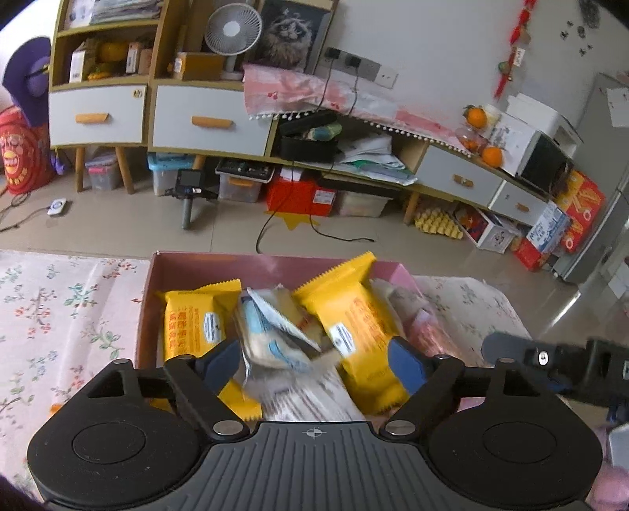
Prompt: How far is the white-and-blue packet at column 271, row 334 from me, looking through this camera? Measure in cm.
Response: 20.2 cm

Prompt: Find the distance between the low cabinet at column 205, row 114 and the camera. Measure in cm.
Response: 71.5 cm

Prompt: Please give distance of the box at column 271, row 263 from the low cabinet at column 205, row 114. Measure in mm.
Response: 692 mm

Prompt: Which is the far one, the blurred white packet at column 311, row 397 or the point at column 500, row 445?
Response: the blurred white packet at column 311, row 397

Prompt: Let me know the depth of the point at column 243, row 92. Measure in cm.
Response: 70.1 cm

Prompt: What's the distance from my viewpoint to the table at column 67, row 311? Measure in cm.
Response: 19.5 cm

